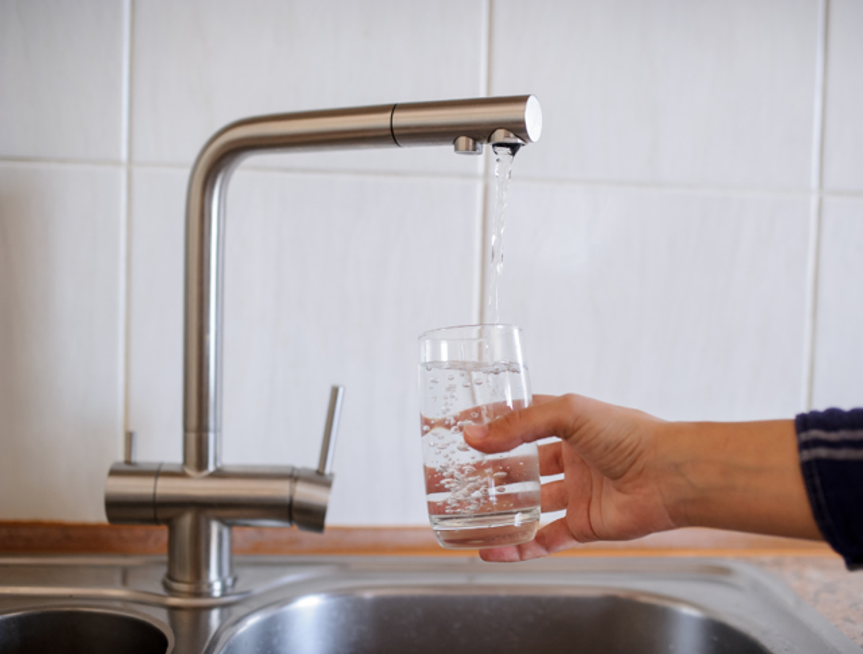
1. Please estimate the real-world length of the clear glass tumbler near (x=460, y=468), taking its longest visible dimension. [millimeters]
113 mm
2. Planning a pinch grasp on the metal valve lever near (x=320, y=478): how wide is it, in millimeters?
22 mm
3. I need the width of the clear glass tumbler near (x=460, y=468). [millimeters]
57 mm
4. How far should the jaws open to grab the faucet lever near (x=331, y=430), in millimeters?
9 mm
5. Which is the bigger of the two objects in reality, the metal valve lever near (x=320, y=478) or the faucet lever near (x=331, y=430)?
the metal valve lever
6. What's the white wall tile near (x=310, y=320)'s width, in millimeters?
253 mm
